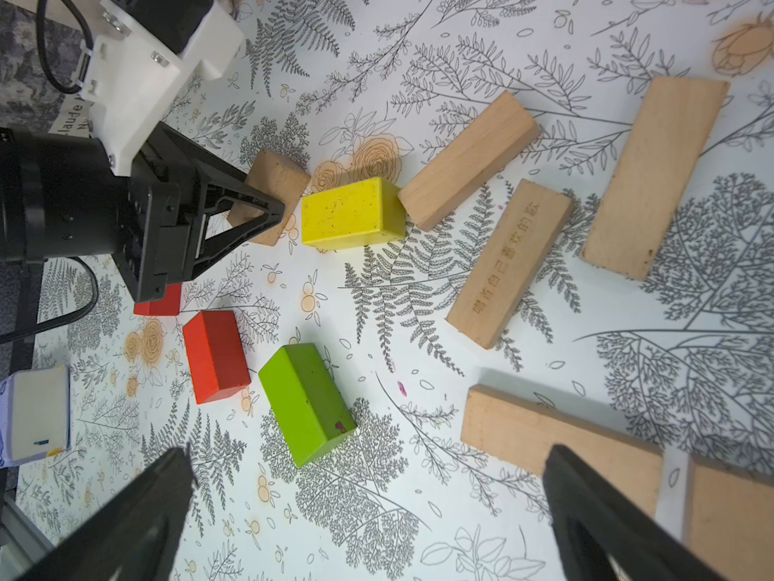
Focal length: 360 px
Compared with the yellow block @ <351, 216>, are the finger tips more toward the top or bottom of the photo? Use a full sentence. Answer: The finger tips are closer to the bottom edge than the yellow block @ <351, 216>.
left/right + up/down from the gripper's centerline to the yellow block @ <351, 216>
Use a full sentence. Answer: Aiming the tool tip at the yellow block @ <351, 216> without moving forward requires 8 mm to the left and 13 mm up.
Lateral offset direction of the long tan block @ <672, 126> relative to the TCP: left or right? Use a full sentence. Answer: In this image, the long tan block @ <672, 126> sits on the gripper's right.
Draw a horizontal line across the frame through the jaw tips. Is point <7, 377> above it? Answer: Yes.
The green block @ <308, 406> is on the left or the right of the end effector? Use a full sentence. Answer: The side of the gripper that the green block @ <308, 406> is on is the left.
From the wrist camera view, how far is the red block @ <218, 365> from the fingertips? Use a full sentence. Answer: From the fingertips, the distance to the red block @ <218, 365> comes to 208 mm.
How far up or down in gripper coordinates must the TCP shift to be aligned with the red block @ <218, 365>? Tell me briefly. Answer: Move 100 mm down.
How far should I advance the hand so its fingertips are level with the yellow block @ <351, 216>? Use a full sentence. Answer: The approach depth from the fingertips to the yellow block @ <351, 216> is about 137 mm.
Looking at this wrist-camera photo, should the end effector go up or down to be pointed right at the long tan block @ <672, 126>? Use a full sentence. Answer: In the camera picture, the jaws need to travel toward the long tan block @ <672, 126> by going up.
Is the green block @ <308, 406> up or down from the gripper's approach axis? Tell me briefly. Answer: It's down.
